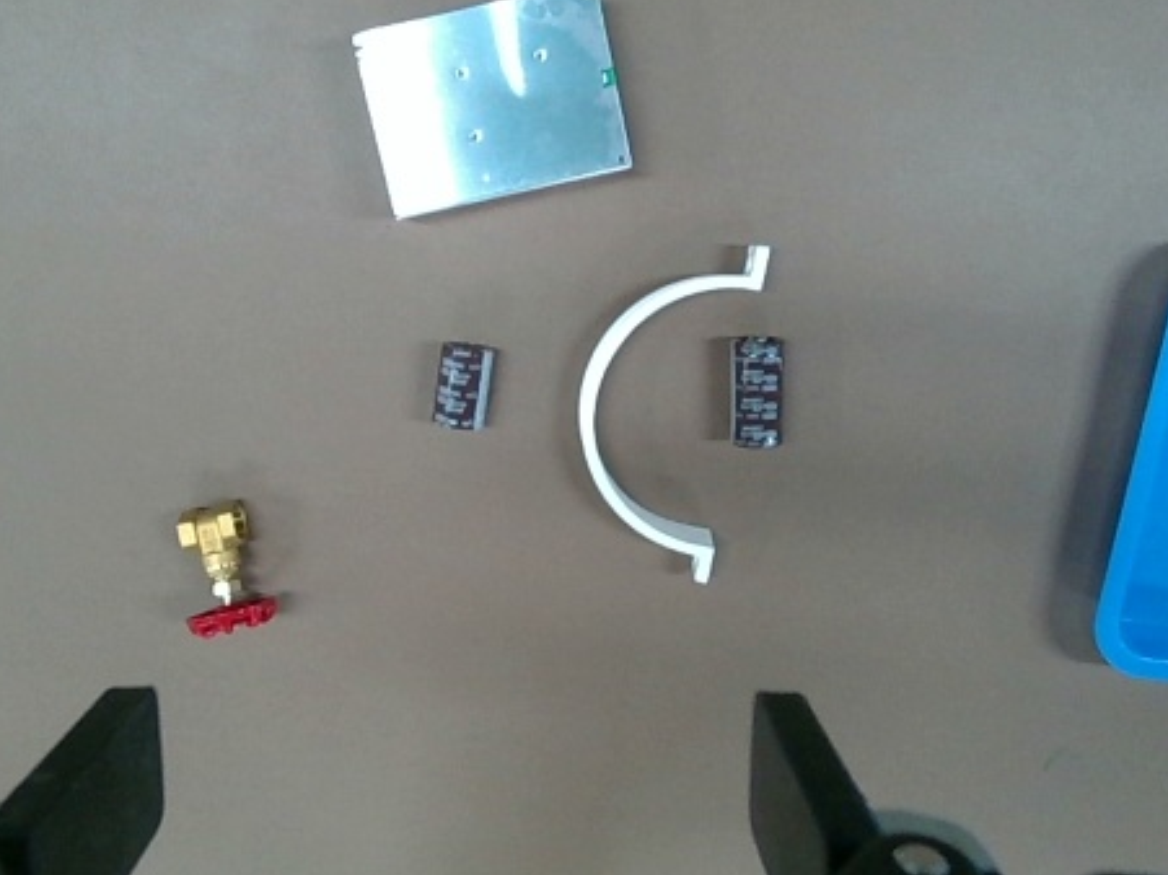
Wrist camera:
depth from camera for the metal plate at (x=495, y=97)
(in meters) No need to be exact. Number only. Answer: 0.53
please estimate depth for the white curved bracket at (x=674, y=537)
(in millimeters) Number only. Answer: 587
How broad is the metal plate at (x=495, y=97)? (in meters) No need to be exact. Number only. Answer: 0.13
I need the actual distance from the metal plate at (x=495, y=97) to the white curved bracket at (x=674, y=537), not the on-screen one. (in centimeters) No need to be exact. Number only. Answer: 27
